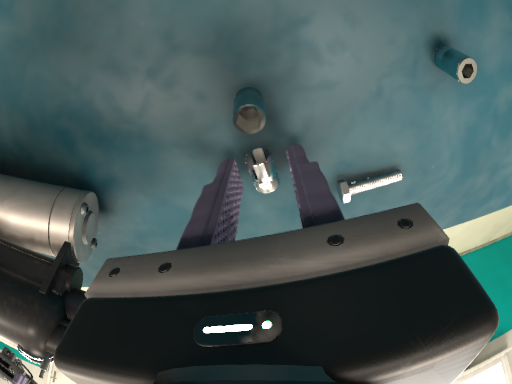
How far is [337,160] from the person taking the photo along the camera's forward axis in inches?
7.66

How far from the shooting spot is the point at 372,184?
19.8cm

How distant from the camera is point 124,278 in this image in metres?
0.073

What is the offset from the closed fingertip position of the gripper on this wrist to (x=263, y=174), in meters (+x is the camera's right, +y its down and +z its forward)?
(-0.001, 0.006, -0.009)

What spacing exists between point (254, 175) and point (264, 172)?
12 millimetres

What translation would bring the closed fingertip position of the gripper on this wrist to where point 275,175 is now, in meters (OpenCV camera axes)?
(0.008, 0.006, 0.000)

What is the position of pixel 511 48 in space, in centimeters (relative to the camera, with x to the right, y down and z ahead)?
(20.5, -11.5, 11.5)

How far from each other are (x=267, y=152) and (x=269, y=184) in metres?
0.022

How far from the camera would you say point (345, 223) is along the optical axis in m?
0.072

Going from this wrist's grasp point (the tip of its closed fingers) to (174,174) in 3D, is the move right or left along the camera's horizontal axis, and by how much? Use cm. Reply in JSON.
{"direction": "left", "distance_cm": 6.9}

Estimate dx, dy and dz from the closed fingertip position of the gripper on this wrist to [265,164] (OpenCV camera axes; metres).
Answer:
(0.001, -0.003, 0.005)

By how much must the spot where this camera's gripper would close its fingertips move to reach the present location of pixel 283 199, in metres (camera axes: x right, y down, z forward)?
(0.018, 0.024, 0.037)

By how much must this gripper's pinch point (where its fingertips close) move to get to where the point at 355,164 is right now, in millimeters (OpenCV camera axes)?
(73, -5, 13)

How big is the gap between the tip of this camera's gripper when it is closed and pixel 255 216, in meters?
0.064

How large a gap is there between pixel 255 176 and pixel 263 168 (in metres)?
0.013

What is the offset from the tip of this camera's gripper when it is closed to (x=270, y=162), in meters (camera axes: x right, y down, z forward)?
(0.004, -0.002, -0.010)

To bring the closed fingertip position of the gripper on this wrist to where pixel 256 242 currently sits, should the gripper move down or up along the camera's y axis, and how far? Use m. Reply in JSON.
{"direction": "down", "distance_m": 0.032}

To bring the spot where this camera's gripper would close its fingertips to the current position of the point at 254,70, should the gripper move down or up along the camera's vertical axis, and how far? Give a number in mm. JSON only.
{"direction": "up", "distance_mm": 55}

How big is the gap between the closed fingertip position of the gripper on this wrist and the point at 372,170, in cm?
9.3

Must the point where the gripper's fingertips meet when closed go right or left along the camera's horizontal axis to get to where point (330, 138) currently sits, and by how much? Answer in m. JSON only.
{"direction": "right", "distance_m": 0.048}
